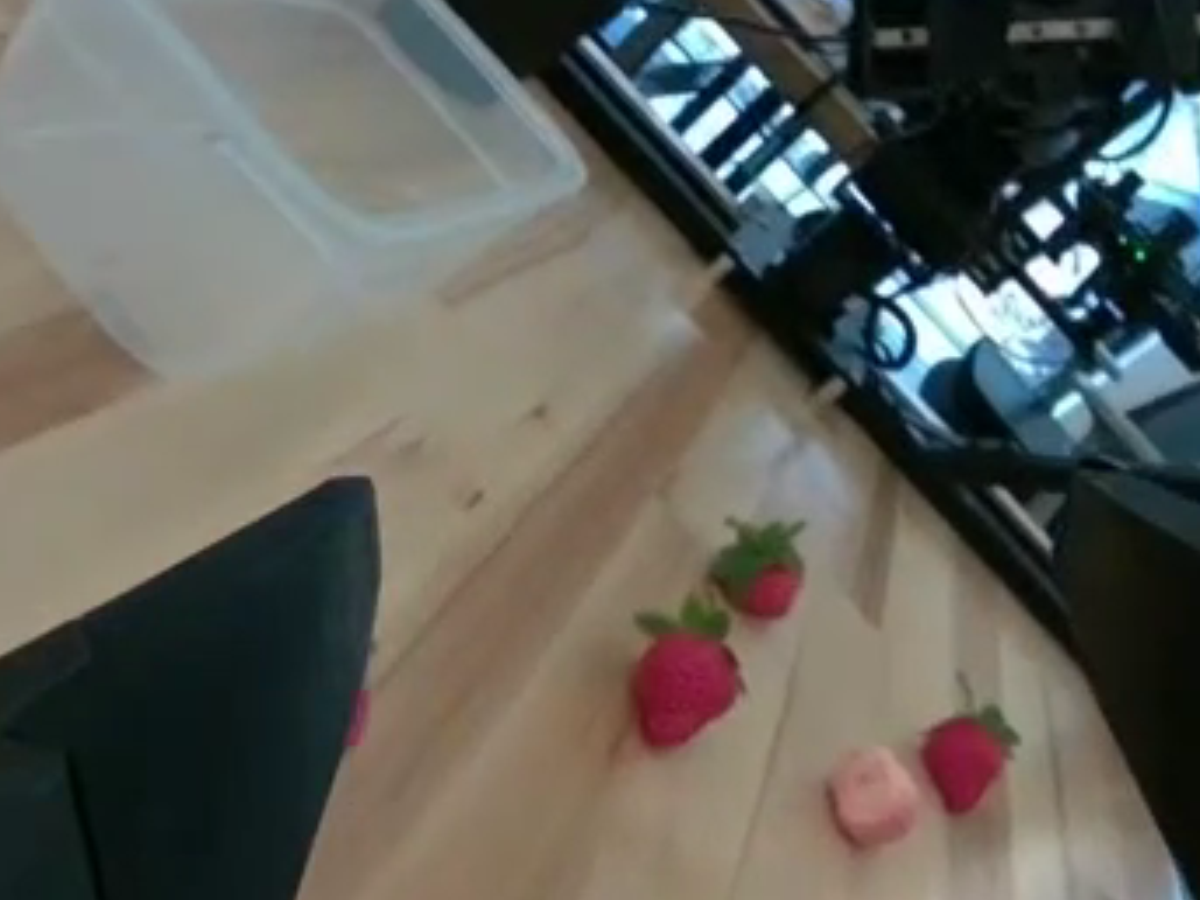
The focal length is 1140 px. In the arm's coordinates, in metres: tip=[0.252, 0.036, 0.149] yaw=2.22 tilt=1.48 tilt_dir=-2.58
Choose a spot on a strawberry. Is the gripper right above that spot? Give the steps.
Strawberry: pixel (683, 674)
Where the gripper would land: below the image
Gap right in the image ≈ 0.145 m
Gap up in the image ≈ 0.180 m
Image right, in the arm's axes = (cos(yaw), sin(yaw)) = (cos(2.22), sin(2.22)) = (-0.605, 0.797)
Image up, in the arm's axes = (-sin(yaw), cos(yaw)) = (-0.797, -0.605)
Move = gap right * image right + gap up * image up = 0.145 * (-0.605, 0.797) + 0.180 * (-0.797, -0.605) = (-0.231, 0.007) m
Target = tip + move = (0.252, 0.036) + (-0.231, 0.007) = (0.021, 0.043) m
Length of the move = sqrt((-0.231)^2 + 0.007^2) = 0.231 m
Lined up (within 0.02 m)? 0.231 >= 0.02, so no
